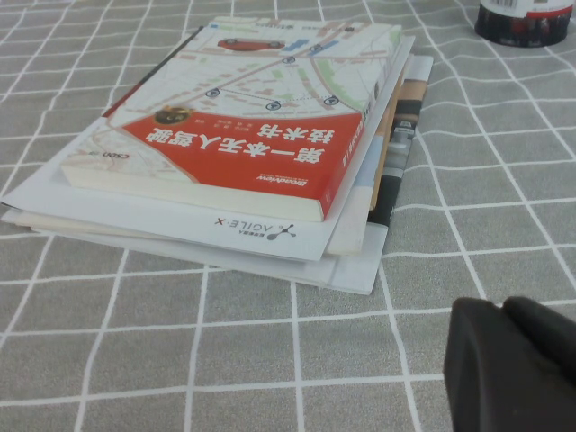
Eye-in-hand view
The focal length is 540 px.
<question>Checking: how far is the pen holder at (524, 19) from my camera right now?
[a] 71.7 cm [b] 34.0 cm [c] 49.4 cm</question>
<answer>c</answer>
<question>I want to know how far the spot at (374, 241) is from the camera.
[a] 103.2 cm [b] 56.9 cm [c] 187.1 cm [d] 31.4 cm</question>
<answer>d</answer>
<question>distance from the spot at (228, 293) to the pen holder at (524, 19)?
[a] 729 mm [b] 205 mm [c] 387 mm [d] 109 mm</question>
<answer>c</answer>
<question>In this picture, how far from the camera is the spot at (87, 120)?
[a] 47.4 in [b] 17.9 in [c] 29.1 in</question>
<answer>b</answer>
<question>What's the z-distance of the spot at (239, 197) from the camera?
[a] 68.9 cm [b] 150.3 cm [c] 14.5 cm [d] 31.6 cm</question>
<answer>d</answer>
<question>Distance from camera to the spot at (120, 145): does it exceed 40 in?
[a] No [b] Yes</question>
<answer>a</answer>
